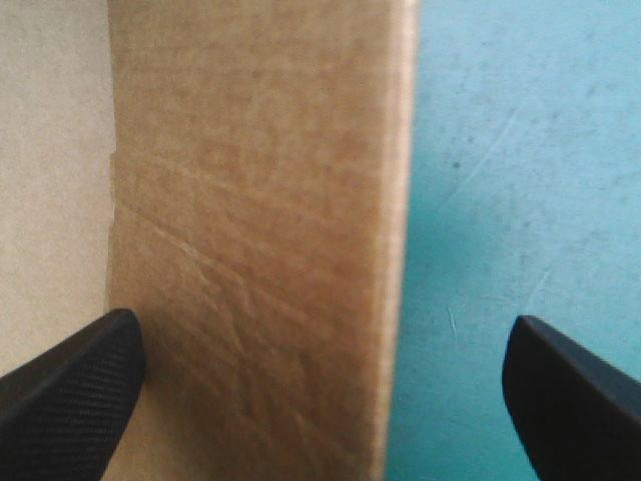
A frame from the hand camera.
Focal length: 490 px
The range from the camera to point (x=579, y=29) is 16 cm.
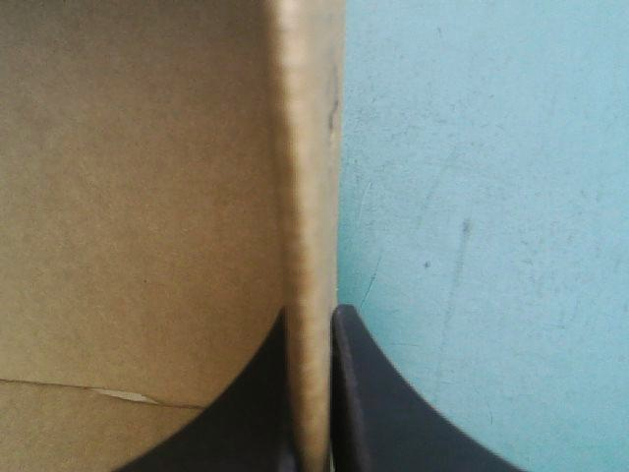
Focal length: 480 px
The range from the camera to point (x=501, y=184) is 34 cm.
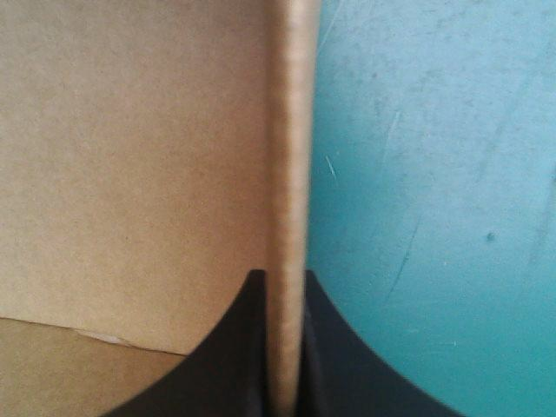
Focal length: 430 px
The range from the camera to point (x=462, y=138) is 18 cm.
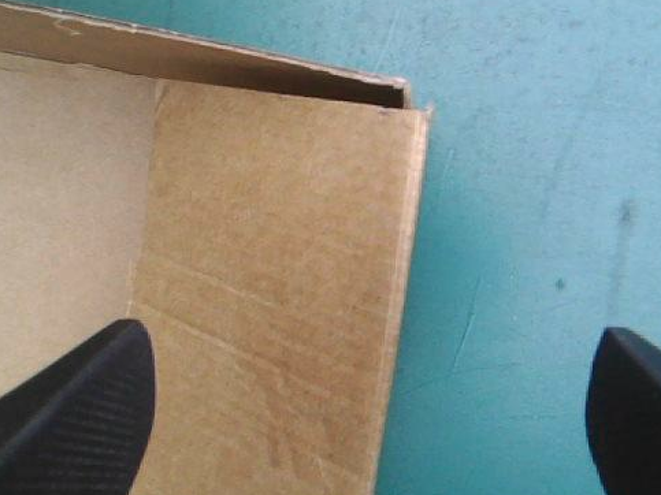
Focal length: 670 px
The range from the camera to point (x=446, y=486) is 28 cm.
